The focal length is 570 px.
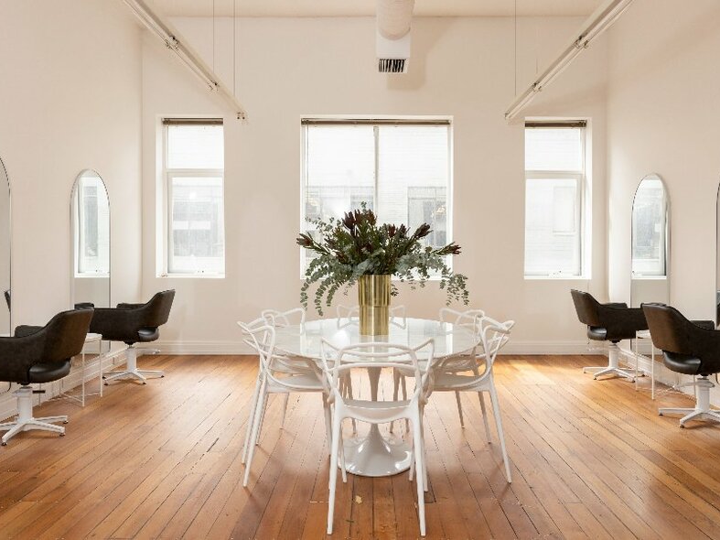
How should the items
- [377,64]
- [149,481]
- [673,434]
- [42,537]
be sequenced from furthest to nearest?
[377,64]
[673,434]
[149,481]
[42,537]

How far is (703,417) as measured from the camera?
4.47 m

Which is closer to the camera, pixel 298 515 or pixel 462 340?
pixel 298 515

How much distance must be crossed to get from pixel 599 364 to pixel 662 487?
3.74m

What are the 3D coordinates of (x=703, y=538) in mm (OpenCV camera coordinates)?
(1639, 1279, 2686)

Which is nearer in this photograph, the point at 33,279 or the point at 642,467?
the point at 642,467

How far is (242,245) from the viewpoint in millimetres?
7489

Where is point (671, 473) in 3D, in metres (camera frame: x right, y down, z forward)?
(1.91, 1.25, 3.47)

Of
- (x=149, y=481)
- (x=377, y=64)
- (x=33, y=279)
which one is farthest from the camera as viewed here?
(x=377, y=64)

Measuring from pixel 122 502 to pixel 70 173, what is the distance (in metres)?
3.76

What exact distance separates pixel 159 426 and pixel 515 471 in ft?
8.95

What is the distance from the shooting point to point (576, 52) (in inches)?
186

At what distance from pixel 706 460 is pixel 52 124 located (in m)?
6.00

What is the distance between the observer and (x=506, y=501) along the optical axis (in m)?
3.12

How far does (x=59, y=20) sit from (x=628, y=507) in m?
6.19

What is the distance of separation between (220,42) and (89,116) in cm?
218

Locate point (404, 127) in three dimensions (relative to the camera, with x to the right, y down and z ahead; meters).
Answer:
(0.60, -1.90, 7.59)

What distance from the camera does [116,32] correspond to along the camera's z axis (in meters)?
6.77

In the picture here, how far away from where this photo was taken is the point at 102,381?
19.1 feet

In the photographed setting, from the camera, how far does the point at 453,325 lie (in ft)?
13.9

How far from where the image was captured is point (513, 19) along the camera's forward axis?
7.35 m

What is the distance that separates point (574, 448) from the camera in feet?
12.9

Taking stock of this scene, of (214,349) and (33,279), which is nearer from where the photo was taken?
(33,279)
